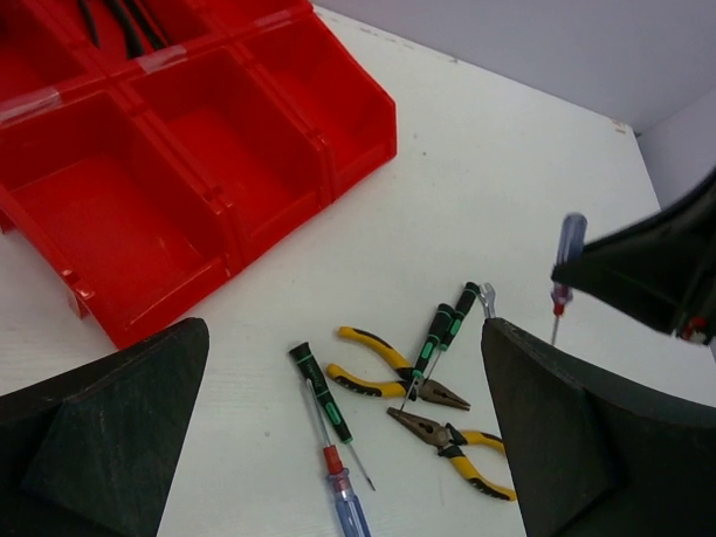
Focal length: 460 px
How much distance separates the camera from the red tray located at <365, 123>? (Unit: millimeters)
about 524 mm
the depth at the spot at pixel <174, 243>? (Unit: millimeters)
about 406 mm
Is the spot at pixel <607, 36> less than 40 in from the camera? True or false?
true
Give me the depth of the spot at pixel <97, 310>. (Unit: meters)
about 0.301 m
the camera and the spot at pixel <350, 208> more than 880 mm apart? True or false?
false
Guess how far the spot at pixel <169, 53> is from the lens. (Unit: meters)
about 0.381 m
